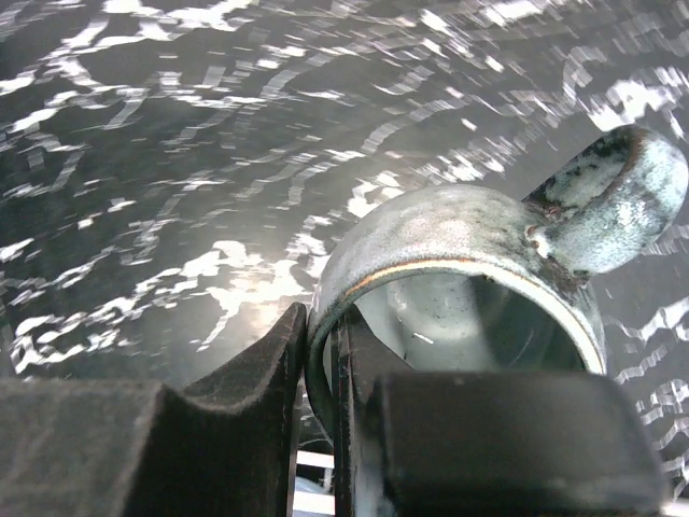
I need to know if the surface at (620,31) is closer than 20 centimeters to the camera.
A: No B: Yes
A: No
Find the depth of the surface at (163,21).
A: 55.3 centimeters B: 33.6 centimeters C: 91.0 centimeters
B: 33.6 centimeters
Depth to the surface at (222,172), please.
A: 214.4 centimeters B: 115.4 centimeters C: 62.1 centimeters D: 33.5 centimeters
D: 33.5 centimeters
